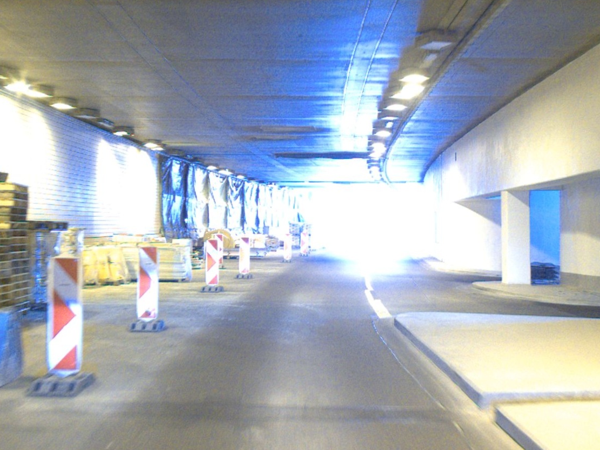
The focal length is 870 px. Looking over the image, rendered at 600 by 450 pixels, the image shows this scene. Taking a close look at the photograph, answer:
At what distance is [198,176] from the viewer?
44.3 m

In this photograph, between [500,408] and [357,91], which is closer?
[500,408]

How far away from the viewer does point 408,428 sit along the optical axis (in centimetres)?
678

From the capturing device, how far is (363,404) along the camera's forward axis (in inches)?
300

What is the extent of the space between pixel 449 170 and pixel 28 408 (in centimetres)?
2849

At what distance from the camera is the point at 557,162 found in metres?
17.4

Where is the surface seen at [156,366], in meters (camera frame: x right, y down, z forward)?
(-1.53, 1.43, 9.22)

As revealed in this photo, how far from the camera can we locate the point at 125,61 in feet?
54.0

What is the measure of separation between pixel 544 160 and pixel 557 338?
827cm

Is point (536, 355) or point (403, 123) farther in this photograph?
point (403, 123)

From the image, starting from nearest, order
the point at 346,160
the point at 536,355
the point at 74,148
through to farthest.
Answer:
the point at 536,355 → the point at 74,148 → the point at 346,160

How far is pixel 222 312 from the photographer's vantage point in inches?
613

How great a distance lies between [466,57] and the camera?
1595cm

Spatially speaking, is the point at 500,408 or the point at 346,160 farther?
the point at 346,160

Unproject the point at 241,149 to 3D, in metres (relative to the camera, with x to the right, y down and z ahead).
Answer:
(-2.40, -2.93, 35.67)

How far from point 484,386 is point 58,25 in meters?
8.92

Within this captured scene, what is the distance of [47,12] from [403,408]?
8197 millimetres

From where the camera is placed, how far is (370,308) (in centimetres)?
1655

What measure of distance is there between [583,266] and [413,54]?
7.88 meters

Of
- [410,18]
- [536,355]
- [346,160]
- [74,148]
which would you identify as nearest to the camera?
[536,355]

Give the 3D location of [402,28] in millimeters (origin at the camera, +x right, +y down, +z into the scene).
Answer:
(1589, -2923, 13700)

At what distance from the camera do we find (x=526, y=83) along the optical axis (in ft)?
61.5

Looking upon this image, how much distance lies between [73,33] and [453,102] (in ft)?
35.6
